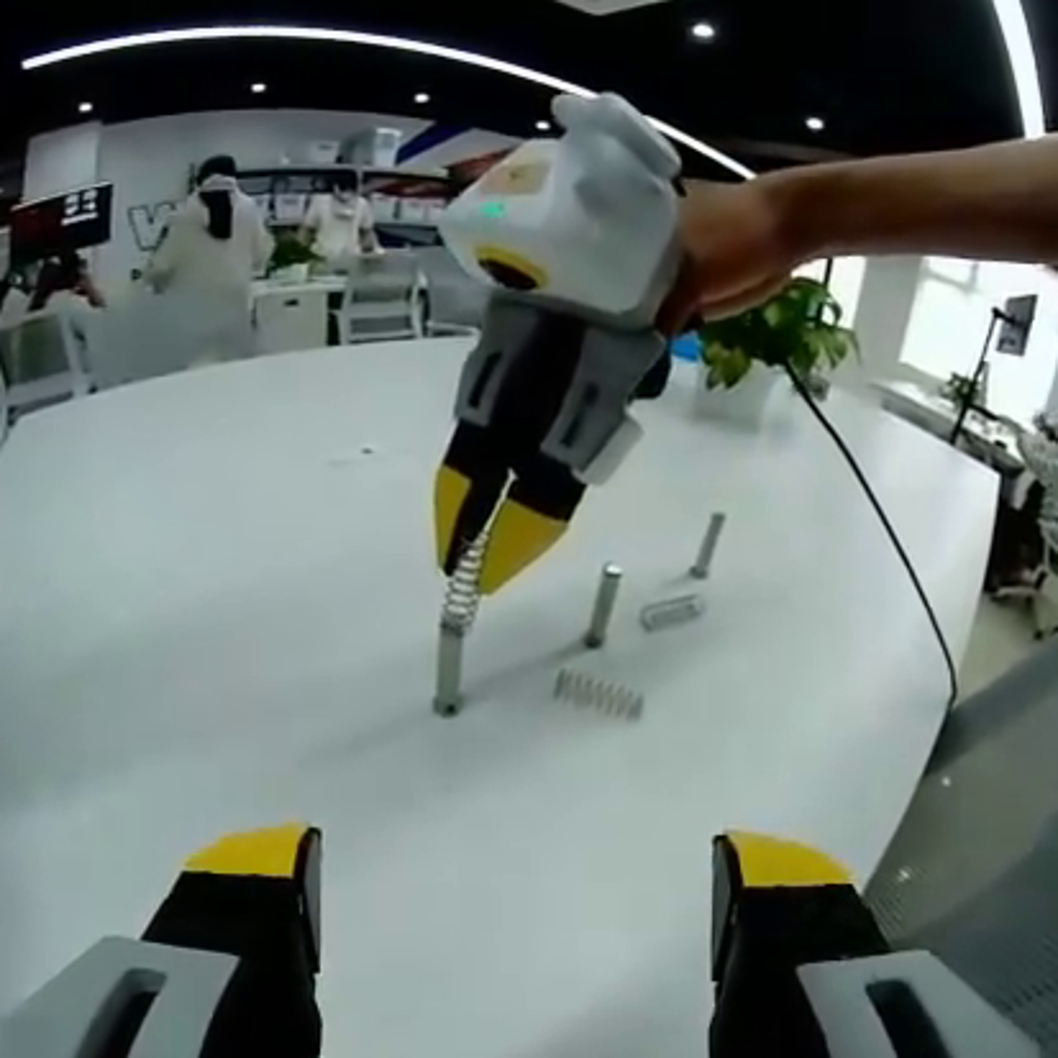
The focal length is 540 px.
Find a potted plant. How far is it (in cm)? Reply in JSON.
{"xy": [792, 334], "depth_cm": 73.9}
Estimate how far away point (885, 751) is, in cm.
29.7
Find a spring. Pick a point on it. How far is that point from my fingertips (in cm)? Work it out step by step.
Where the fingertips would meet: at (541, 844), depth ≈ 11.6 cm
Spring: at (577, 687), depth ≈ 32.0 cm
Ahead = object depth − fingertip depth = 32.0 − 11.6 = 20.4 cm
Right of the fingertips ≈ 2.7 cm
Down from the fingertips ≈ 0.0 cm
Total distance = √(ahead² + right² + down²) = √(20.4² + 2.7² + 0.0²) = 20.6 cm
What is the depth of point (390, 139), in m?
4.08
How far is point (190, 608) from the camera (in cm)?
32.6
